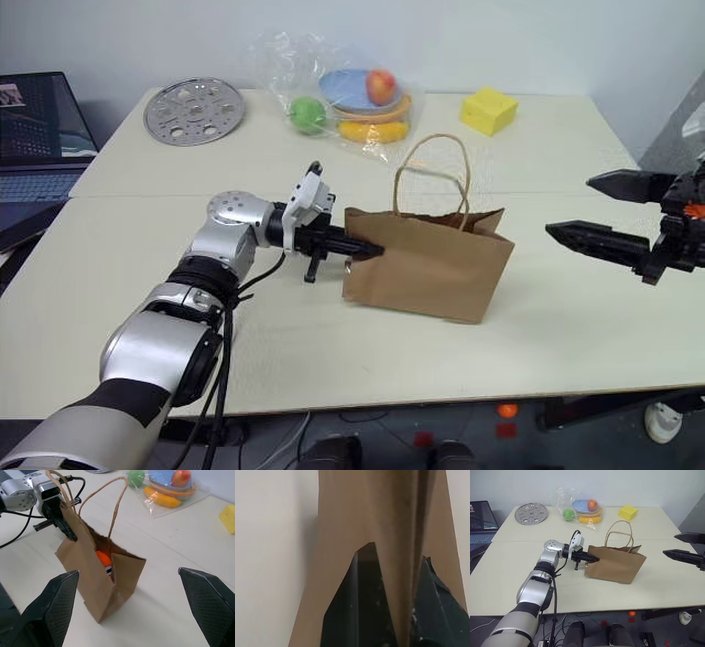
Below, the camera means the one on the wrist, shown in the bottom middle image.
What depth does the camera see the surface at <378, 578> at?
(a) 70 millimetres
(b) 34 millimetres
(a)

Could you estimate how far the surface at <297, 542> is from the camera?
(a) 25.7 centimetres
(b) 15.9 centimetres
(a)

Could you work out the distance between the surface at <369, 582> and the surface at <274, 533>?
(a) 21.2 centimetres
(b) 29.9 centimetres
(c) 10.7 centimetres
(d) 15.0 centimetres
(a)

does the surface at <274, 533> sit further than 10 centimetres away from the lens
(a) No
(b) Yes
(b)

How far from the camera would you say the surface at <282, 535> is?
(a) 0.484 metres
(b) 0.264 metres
(b)

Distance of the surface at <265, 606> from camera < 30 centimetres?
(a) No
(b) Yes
(b)

